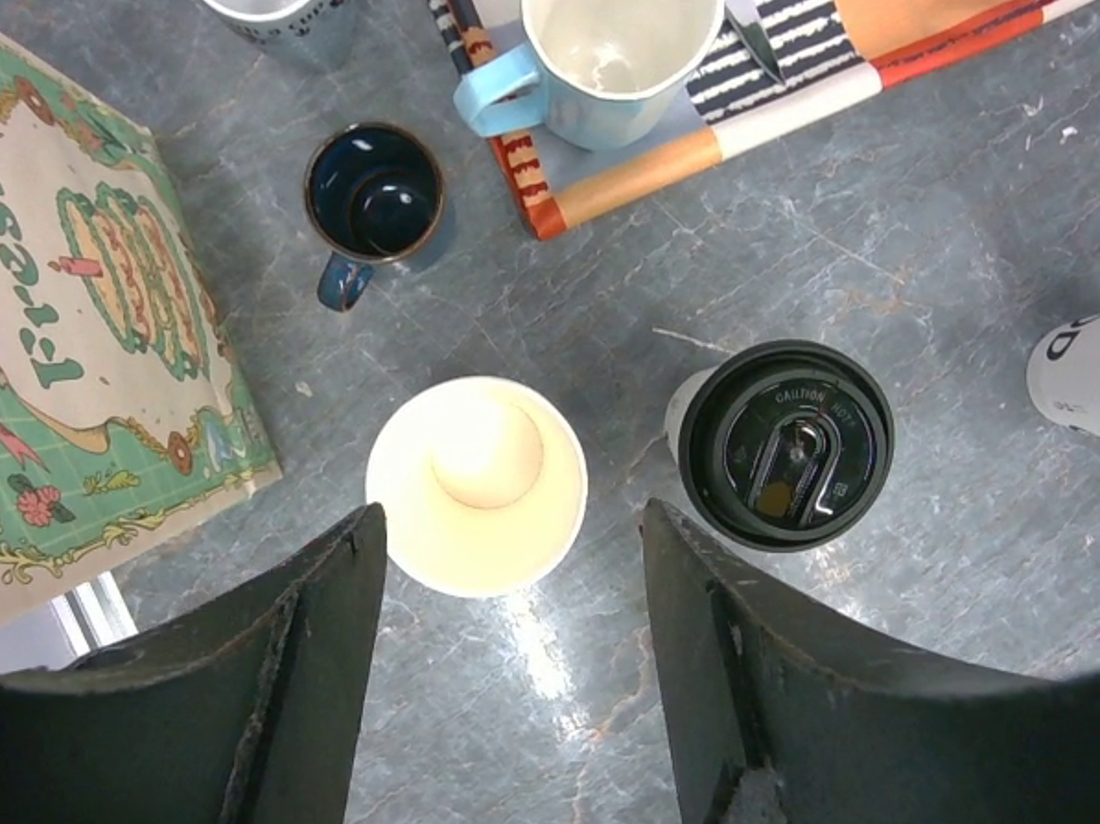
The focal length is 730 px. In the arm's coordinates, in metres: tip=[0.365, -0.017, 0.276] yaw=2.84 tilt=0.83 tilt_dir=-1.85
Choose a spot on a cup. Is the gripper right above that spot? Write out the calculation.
Cup: pixel (610, 50)
Going straight down, the gripper lands at: (530, 432)
Offset right in the image ≈ 0.043 m
Offset up in the image ≈ 0.204 m
Image right, in the arm's axes = (cos(yaw), sin(yaw)) = (cos(2.84), sin(2.84)) = (-0.955, 0.297)
Image up, in the arm's axes = (-sin(yaw), cos(yaw)) = (-0.297, -0.955)
Move = offset right · image right + offset up · image up = 0.043 · (-0.955, 0.297) + 0.204 · (-0.297, -0.955) = (-0.102, -0.182) m
New position = tip + move = (0.365, -0.017) + (-0.102, -0.182) = (0.263, -0.199) m
Length of the move = √((-0.102)² + (-0.182)²) = 0.209 m
Lined up (within 0.02 m)? 0.209 ≥ 0.02, so no
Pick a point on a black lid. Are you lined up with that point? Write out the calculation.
Black lid: pixel (787, 437)
Going straight down, the gripper lands at: (530, 432)
Offset right in the image ≈ 0.105 m
Offset up in the image ≈ 0.005 m
Image right, in the arm's axes = (cos(yaw), sin(yaw)) = (cos(2.84), sin(2.84)) = (-0.955, 0.297)
Image up, in the arm's axes = (-sin(yaw), cos(yaw)) = (-0.297, -0.955)
Move = offset right · image right + offset up · image up = 0.105 · (-0.955, 0.297) + 0.005 · (-0.297, -0.955) = (-0.102, 0.026) m
New position = tip + move = (0.365, -0.017) + (-0.102, 0.026) = (0.263, 0.009) m
Length of the move = √((-0.102)² + 0.026²) = 0.105 m
Lined up (within 0.02 m)? 0.105 ≥ 0.02, so no
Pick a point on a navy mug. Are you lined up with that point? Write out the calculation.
Navy mug: pixel (376, 203)
Going straight down, the gripper lands at: (530, 432)
Offset right in the image ≈ -0.083 m
Offset up in the image ≈ 0.124 m
Image right, in the arm's axes = (cos(yaw), sin(yaw)) = (cos(2.84), sin(2.84)) = (-0.955, 0.297)
Image up, in the arm's axes = (-sin(yaw), cos(yaw)) = (-0.297, -0.955)
Move = offset right · image right + offset up · image up = -0.083 · (-0.955, 0.297) + 0.124 · (-0.297, -0.955) = (0.042, -0.143) m
New position = tip + move = (0.365, -0.017) + (0.042, -0.143) = (0.407, -0.160) m
Length of the move = √(0.042² + (-0.143)²) = 0.149 m
Lined up (within 0.02 m)? 0.149 ≥ 0.02, so no
